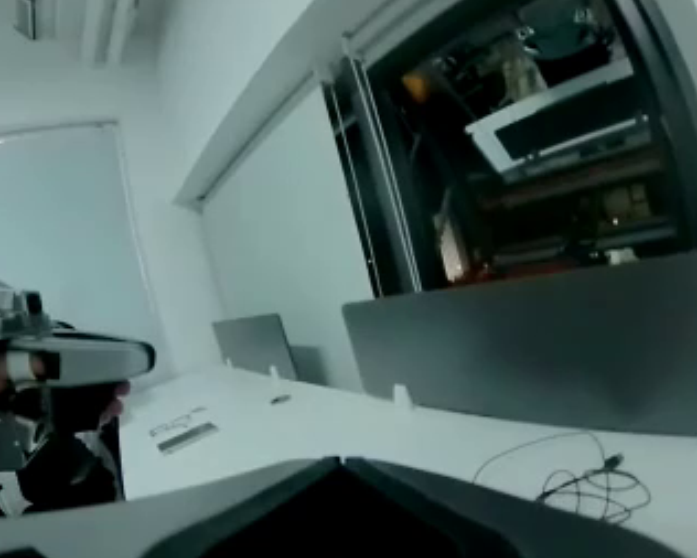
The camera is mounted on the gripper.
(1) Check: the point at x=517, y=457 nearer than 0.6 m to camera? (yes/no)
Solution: Yes.
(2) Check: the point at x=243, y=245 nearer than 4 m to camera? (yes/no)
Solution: Yes.
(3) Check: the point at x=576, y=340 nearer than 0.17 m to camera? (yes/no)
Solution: No.
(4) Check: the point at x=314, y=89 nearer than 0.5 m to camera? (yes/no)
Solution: No.
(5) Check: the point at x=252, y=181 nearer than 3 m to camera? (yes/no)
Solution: Yes.
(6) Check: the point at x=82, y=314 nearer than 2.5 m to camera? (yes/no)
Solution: Yes.
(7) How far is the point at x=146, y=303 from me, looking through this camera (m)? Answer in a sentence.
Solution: I'd estimate 1.73 m.
